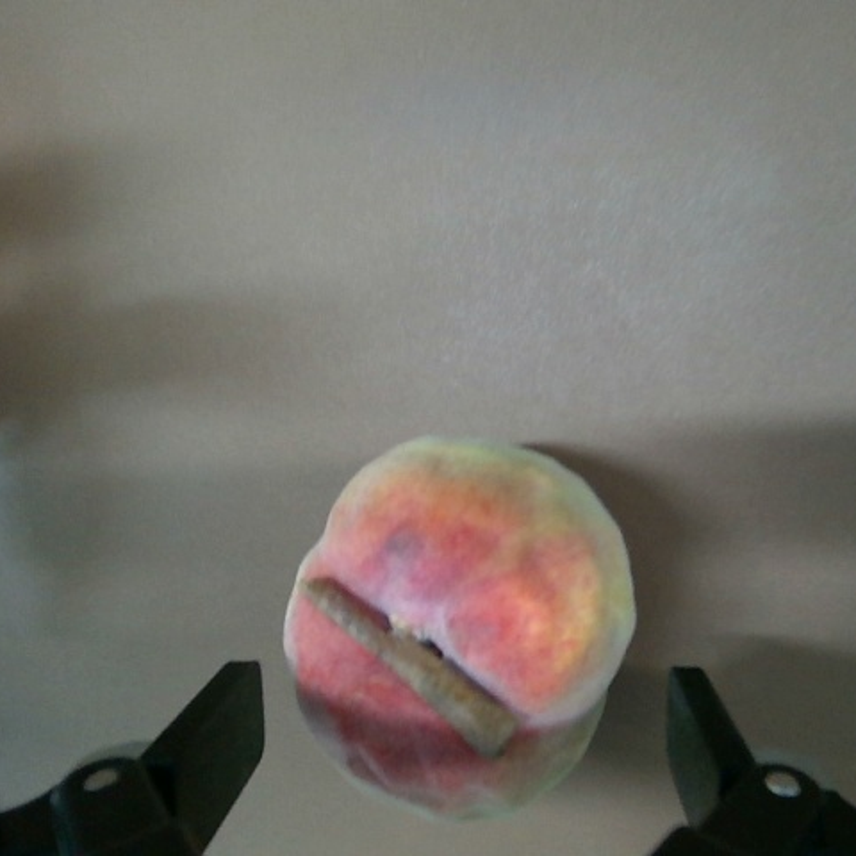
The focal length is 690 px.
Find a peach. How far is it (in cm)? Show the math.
Location: (462, 610)
Opposite edges: (390, 794), (524, 451)
Size in the image = sqrt((524 - 390)^2 + (794 - 451)^2) = 368 px
Actual size ≈ 7.6 cm
Distance from the camera = focal length * actual size / size in the image = 690 * 7.6 / 368 = 14.2 cm
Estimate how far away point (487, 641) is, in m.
0.14
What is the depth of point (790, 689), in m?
0.17
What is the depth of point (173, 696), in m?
0.24
